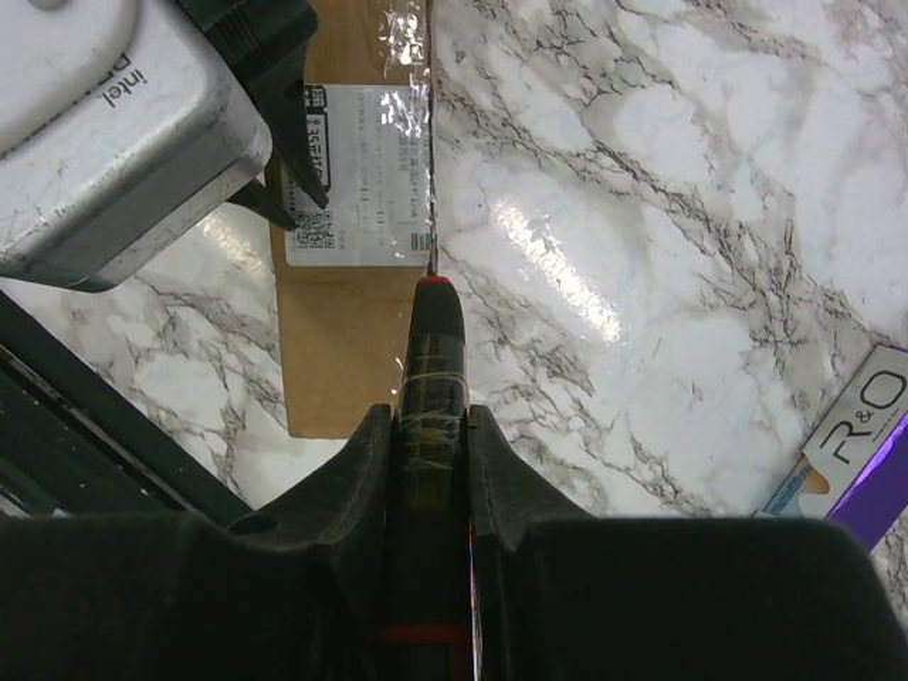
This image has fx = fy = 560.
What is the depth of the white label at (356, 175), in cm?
23.2
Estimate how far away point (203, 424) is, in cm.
33.7
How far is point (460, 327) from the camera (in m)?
0.168
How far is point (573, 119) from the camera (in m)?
0.308
